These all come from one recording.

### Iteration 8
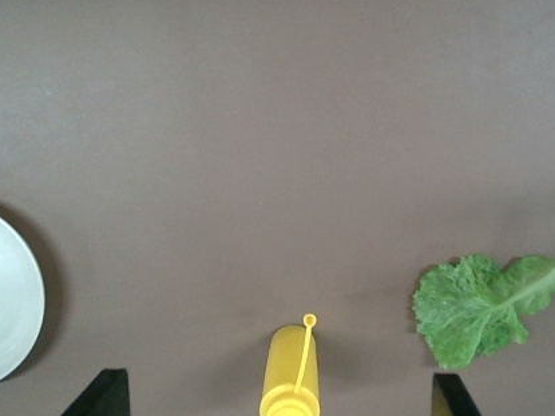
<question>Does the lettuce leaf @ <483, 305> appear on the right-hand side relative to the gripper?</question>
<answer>Yes.</answer>

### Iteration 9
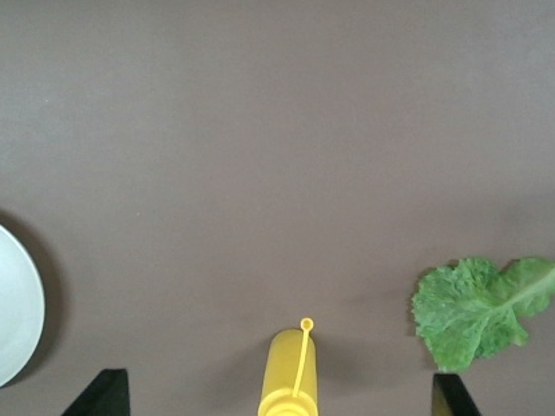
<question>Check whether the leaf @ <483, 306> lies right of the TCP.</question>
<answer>Yes.</answer>

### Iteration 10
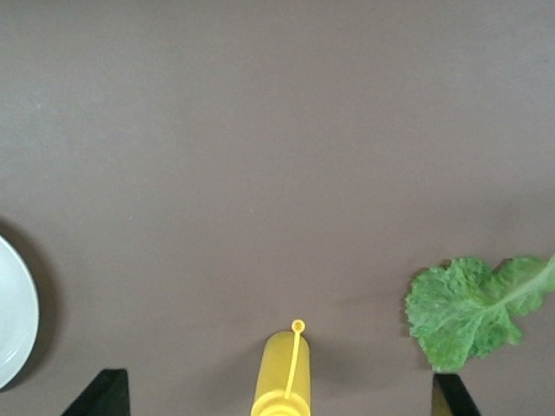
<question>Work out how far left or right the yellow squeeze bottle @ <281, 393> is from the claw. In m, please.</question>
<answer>0.017 m left.</answer>
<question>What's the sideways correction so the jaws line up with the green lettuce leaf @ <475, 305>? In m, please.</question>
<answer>0.174 m right.</answer>

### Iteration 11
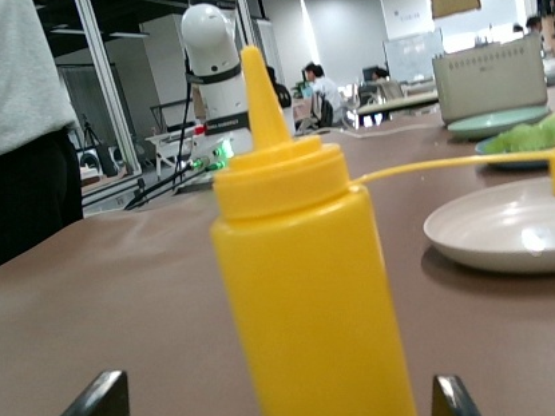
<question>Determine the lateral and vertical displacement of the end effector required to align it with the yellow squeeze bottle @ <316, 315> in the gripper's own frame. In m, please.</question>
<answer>0.010 m right / 0.032 m up.</answer>
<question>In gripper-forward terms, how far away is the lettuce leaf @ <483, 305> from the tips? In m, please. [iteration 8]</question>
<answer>Roughly 0.355 m.</answer>
